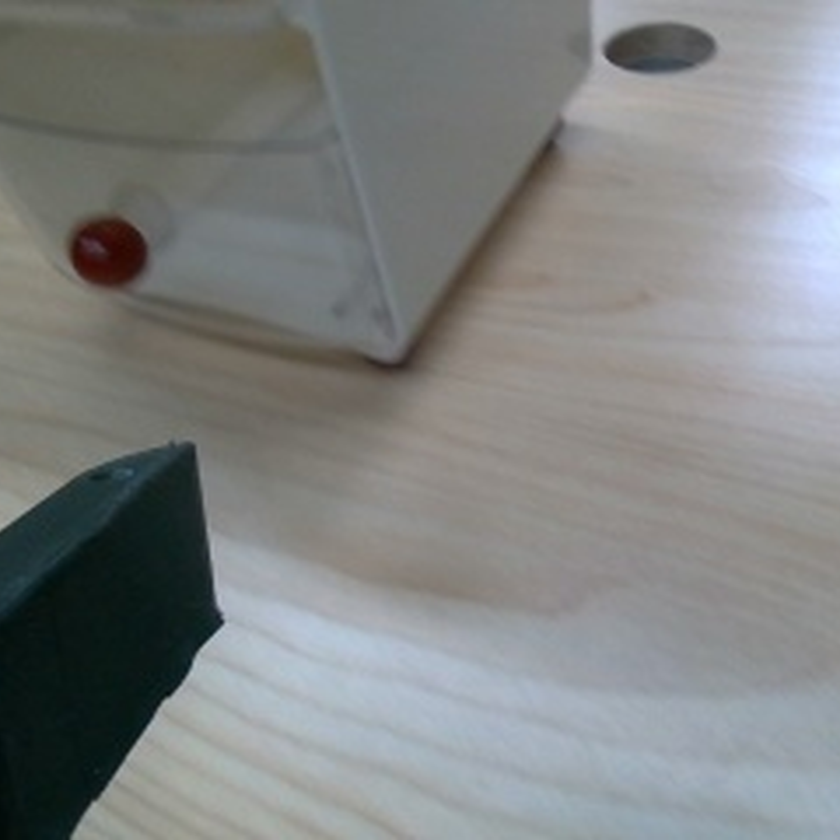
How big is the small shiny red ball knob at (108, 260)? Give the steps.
Physical size ~ 1.6 cm
Edge pixels: (108, 218), (108, 285)
Size in the image = 285 - 218 = 67 px
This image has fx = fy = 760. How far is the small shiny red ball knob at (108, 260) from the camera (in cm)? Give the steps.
Depth = focal length * physical size / size in the image = 760 * 1.6 / 67 = 18.1 cm
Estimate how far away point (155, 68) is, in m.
0.18
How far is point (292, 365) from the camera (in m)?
0.23
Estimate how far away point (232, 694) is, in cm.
16.8
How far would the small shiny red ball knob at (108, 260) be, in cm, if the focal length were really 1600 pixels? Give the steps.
Depth = focal length * physical size / size in the image = 1600 * 1.6 / 67 = 38.2 cm
